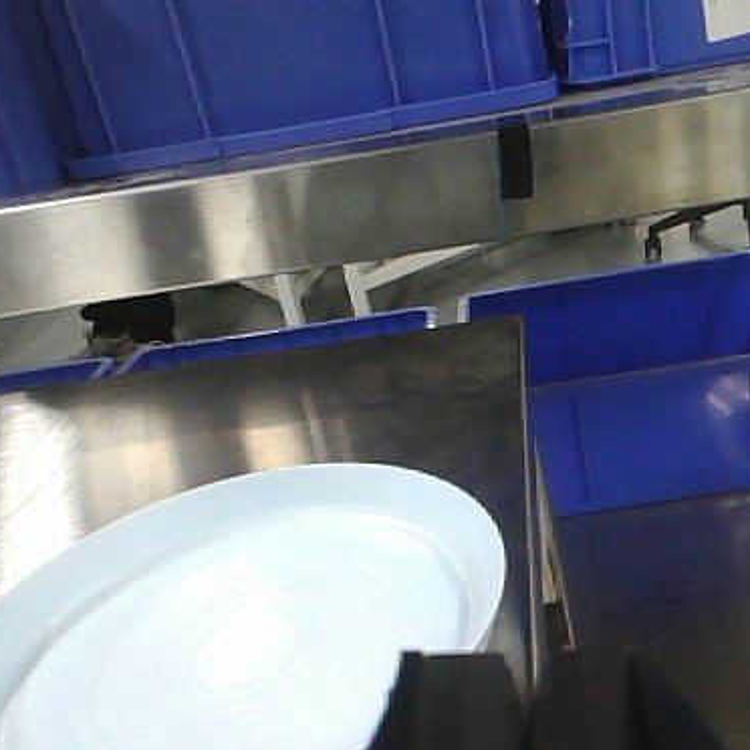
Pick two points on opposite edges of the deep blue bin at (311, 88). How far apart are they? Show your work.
True span ≈ 33.1 cm
Edges: (69, 88), (555, 88)
Span in pixels = 555 - 69 = 486 px
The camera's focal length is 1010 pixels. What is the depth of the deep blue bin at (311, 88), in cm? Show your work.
Distance = focal length × true span / span in pixels = 1010 × 33.1 / 486 = 68.8 cm
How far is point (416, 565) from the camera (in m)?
0.364
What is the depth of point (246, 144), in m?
0.702
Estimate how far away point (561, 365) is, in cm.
137.3
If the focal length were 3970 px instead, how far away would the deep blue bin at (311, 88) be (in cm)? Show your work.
Distance = focal length × true span / span in pixels = 3970 × 33.1 / 486 = 270.4 cm
